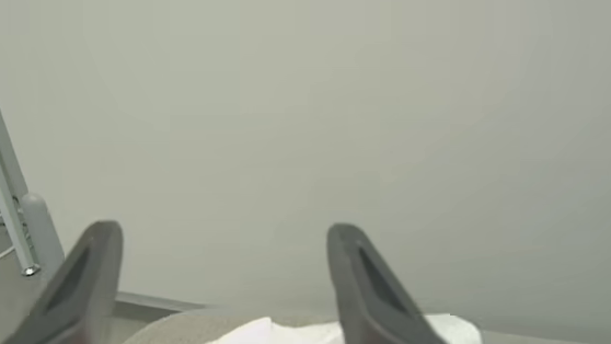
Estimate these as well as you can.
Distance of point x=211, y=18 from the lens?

Around 55.1 cm.

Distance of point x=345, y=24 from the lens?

Around 52.4 cm.

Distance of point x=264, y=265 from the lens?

Around 69.4 cm.

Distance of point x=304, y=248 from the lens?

Around 66.3 cm.

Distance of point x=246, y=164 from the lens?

Around 62.6 cm.

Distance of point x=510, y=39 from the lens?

Around 49.8 cm.

